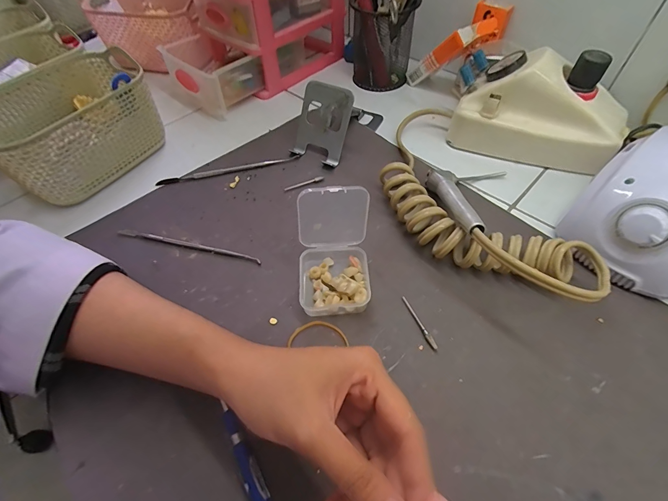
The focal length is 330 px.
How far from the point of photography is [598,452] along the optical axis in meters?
0.206

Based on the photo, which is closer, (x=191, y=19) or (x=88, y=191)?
(x=88, y=191)

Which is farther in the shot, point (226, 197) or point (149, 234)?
point (226, 197)

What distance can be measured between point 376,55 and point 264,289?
13.75 inches

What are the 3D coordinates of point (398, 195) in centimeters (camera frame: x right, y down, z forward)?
(5.9, -5.0, 30.2)

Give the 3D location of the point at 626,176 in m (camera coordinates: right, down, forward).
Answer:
(0.230, -0.058, 0.261)

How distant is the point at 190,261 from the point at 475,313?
0.249 meters

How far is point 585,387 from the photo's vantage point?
0.752 feet

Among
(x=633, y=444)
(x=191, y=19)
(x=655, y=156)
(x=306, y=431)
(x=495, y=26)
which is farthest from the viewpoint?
(x=191, y=19)

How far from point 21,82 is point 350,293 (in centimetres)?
42.0

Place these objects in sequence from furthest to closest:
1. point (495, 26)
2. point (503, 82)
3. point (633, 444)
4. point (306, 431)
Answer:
point (495, 26), point (503, 82), point (633, 444), point (306, 431)

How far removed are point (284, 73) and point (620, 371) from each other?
19.81 inches

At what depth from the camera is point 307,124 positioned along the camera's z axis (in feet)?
1.237

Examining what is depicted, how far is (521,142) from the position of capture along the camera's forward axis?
0.353m

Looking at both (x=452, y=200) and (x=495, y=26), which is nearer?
(x=452, y=200)

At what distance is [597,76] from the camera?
0.320m

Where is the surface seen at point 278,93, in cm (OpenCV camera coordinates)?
(-7.9, -22.3, 47.3)

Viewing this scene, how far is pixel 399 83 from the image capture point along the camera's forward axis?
47.3cm

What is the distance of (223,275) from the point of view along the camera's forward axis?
0.954 ft

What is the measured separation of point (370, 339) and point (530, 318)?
0.416ft

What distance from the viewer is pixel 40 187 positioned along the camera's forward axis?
319 mm

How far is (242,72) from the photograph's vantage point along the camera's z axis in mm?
431

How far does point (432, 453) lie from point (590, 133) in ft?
1.093
